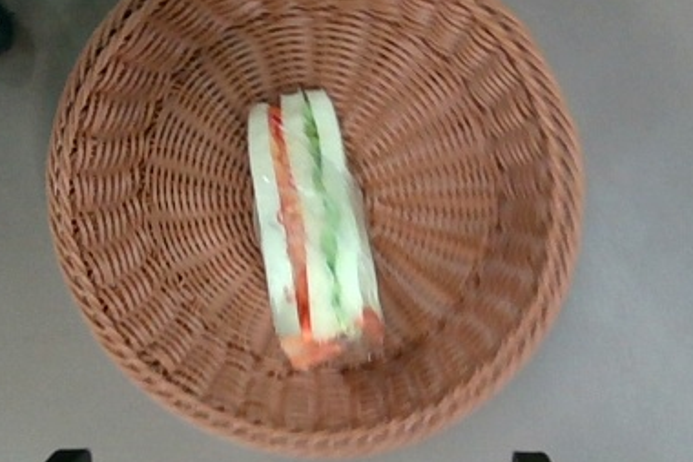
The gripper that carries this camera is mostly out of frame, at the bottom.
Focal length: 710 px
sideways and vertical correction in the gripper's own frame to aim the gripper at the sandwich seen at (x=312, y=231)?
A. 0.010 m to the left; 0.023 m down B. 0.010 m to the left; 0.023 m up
B
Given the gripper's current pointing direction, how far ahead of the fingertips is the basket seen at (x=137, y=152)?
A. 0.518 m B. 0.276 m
B
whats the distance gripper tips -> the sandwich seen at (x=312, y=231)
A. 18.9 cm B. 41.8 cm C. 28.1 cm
A
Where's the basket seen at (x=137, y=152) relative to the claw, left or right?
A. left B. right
A
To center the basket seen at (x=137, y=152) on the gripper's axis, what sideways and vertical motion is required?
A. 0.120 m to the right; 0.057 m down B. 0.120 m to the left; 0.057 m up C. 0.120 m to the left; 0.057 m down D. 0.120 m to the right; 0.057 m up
B
